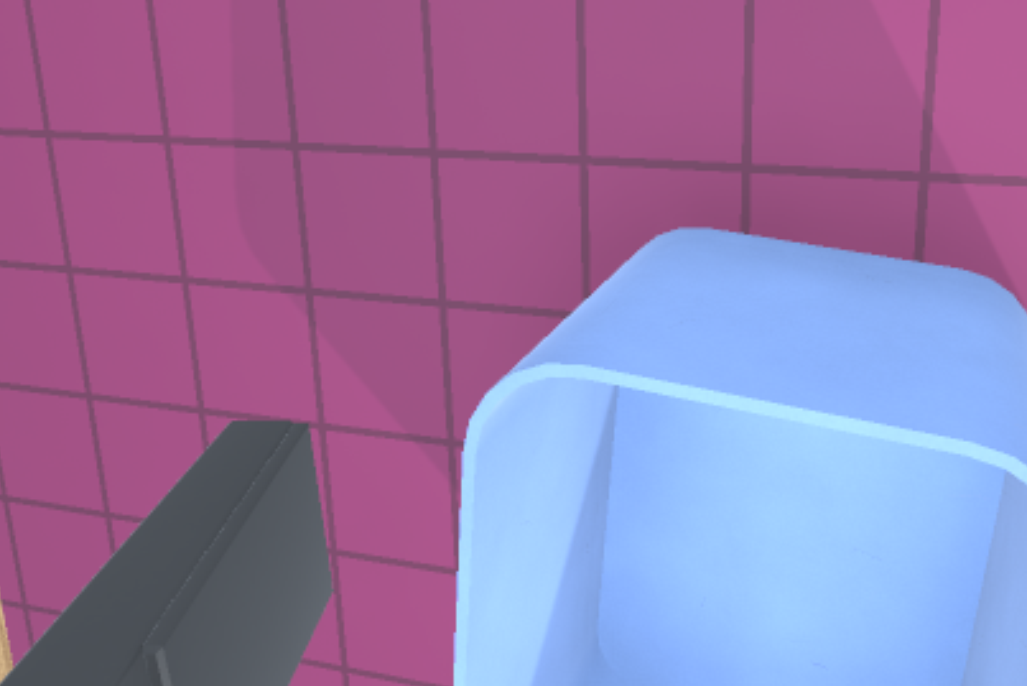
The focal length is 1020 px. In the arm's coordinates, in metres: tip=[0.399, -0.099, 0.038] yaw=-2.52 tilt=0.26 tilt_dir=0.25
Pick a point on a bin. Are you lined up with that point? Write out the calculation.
Bin: at (753, 506)
Spot straight below the gripper: (811, 240)
Offset right in the image ≈ -0.012 m
Offset up in the image ≈ -0.069 m
Image right, in the arm's axes = (cos(yaw), sin(yaw)) = (cos(-2.52), sin(-2.52)) = (-0.813, -0.582)
Image up, in the arm's axes = (-sin(yaw), cos(yaw)) = (0.582, -0.813)
Move = offset right × image right + offset up × image up = -0.012 × (-0.813, -0.582) + (-0.069) × (0.582, -0.813) = (-0.030, 0.063) m
Goal = tip + move = (0.399, -0.099) + (-0.030, 0.063) = (0.369, -0.036) m
Distance to move = √((-0.030)² + 0.063²) = 0.070 m
Lined up (within 0.02 m)? 0.070 ≥ 0.02, so no
